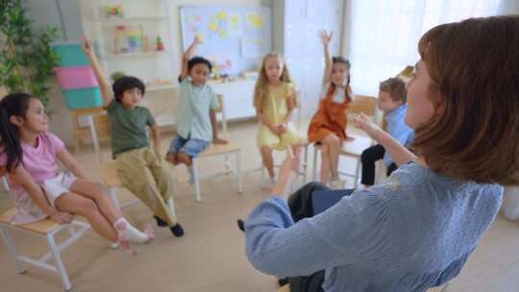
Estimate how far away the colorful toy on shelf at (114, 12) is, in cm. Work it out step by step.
Endpoints: (106, 11), (123, 11)
Physical span ≈ 19.9 cm
Span in pixels = 123 - 106 = 17 px
Focal length ≈ 310 px
Depth = focal length * physical span / span in pixels = 310 * 19.9 / 17 = 362.9 cm
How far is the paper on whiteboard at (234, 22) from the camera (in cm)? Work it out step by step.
Endpoints: (234, 11), (234, 36)
Physical span ≈ 33.4 cm
Span in pixels = 36 - 11 = 25 px
Depth = focal length * physical span / span in pixels = 310 * 33.4 / 25 = 414.2 cm
